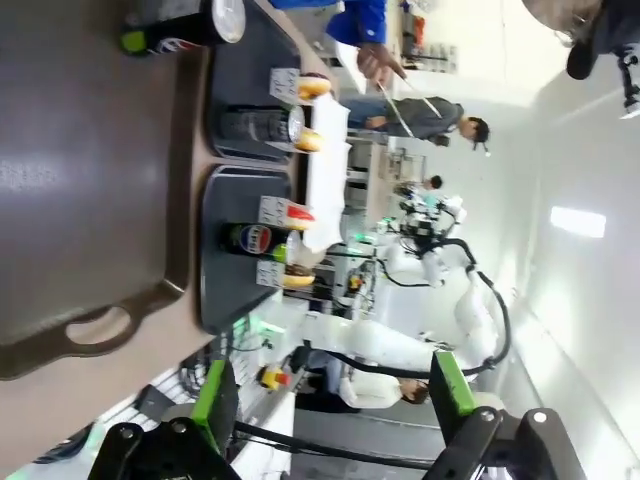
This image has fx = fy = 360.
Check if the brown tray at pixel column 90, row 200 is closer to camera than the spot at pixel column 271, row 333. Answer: yes
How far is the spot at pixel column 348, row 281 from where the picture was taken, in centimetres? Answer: 304.3 centimetres from the camera.
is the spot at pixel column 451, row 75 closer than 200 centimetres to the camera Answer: no
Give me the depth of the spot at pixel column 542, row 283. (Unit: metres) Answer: 3.269 metres from the camera.
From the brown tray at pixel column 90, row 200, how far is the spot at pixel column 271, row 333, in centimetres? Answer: Estimated: 88.3 centimetres.
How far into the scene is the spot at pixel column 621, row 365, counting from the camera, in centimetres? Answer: Its depth is about 184.4 centimetres.
